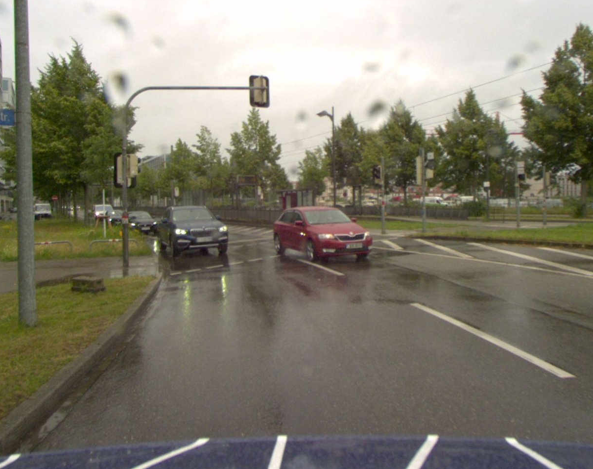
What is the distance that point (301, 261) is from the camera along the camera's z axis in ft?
41.3

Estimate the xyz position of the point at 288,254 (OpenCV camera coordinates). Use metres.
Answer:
(-0.27, 0.60, 13.98)

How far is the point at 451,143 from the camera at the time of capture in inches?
1702

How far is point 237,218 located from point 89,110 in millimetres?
14364

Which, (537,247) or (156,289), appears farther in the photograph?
(537,247)

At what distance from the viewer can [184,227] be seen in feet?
47.7

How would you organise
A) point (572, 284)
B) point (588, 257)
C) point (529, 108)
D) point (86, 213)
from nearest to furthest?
point (572, 284), point (588, 257), point (86, 213), point (529, 108)

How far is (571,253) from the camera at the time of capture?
12.0 m

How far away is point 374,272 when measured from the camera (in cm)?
1028

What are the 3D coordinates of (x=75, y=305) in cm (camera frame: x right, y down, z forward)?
(-386, 122, 771)

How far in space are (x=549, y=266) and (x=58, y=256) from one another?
13781 millimetres

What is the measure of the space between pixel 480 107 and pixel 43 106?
3707 cm

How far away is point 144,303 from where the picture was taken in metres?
7.66

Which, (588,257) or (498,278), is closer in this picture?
(498,278)

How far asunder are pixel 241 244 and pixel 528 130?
30361 mm

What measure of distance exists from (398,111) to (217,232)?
140 ft

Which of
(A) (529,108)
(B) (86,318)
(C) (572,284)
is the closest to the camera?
(B) (86,318)

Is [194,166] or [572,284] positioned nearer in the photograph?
[572,284]

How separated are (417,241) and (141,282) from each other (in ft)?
35.2

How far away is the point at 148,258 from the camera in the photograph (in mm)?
14888

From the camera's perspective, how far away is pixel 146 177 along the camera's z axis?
66158 millimetres

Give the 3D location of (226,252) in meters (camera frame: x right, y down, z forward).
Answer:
(-2.38, 0.57, 15.09)

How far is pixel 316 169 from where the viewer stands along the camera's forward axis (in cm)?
4628
